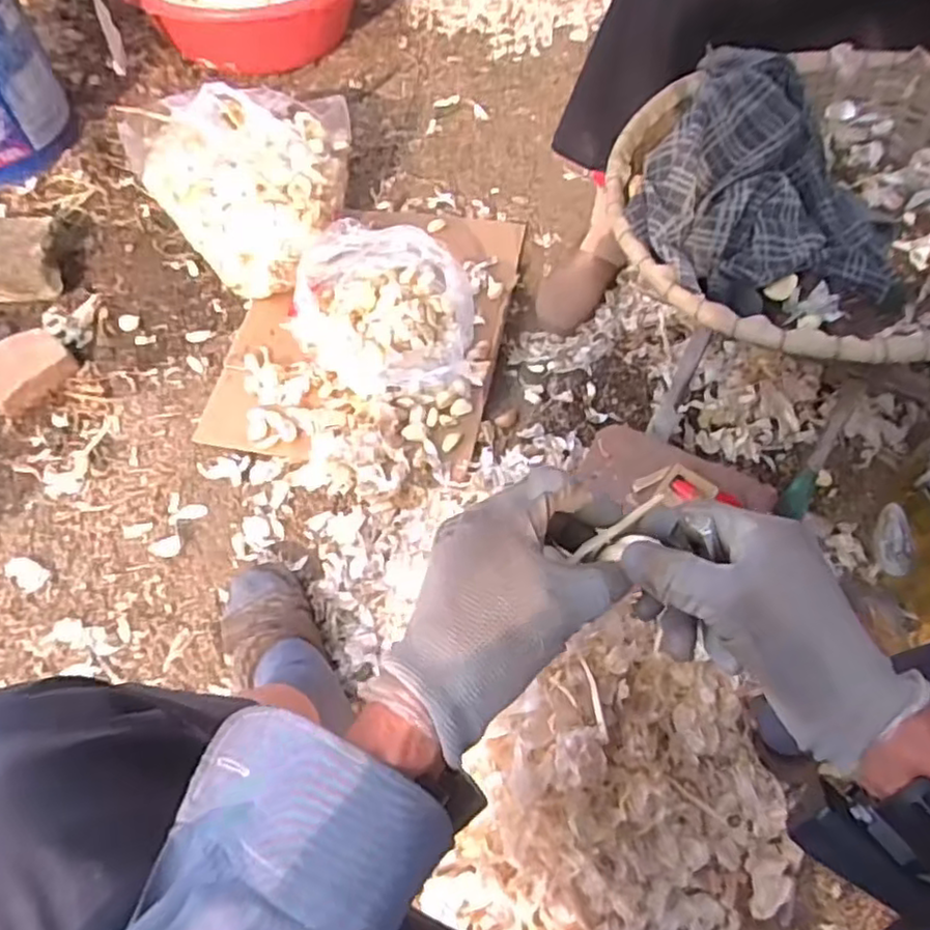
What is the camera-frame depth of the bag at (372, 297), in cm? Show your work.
Edge pixels: (293, 306), (475, 306)
Physical span parallel to the image plane ≈ 26.2 cm
Span in pixels = 475 − 293 = 182 px
Focal length ≈ 700 px
Distance = focal length × physical span ÷ span in pixels = 700 × 26.2 ÷ 182 = 100.8 cm
